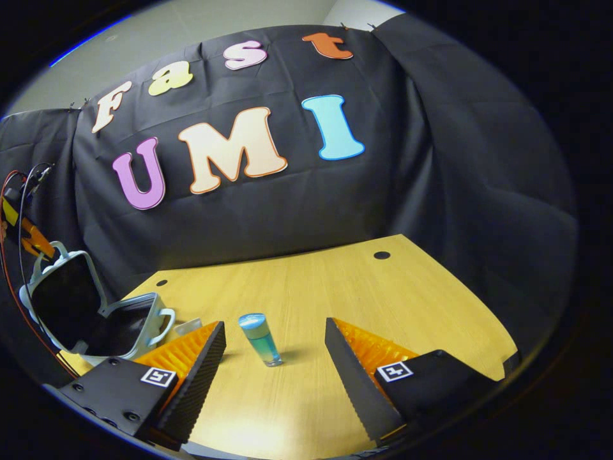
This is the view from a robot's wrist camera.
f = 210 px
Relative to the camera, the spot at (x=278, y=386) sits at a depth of 24.5cm.
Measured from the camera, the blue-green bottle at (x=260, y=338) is 25.2cm away.
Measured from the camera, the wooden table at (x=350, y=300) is 46.5cm away.
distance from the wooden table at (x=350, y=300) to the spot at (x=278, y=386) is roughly 28.2cm
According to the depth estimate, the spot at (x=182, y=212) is 71.2cm from the camera.
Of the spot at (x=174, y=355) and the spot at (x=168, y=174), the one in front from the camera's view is the spot at (x=174, y=355).
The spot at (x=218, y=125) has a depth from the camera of 64.7cm.
